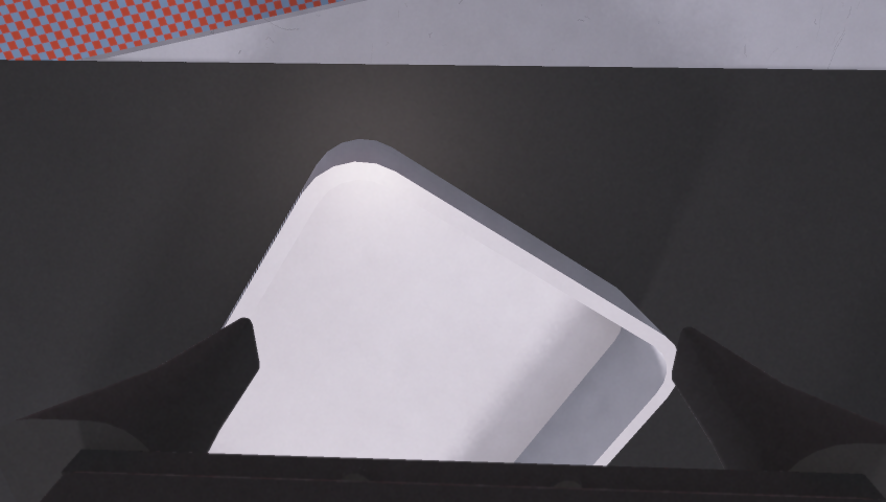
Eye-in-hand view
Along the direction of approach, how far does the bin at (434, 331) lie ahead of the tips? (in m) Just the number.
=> 0.128
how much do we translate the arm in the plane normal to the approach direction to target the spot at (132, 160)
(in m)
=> left 0.151, up 0.018
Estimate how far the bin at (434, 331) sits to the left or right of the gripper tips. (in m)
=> left 0.015
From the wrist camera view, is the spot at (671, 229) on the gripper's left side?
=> No.
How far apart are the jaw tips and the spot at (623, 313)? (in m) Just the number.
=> 0.127
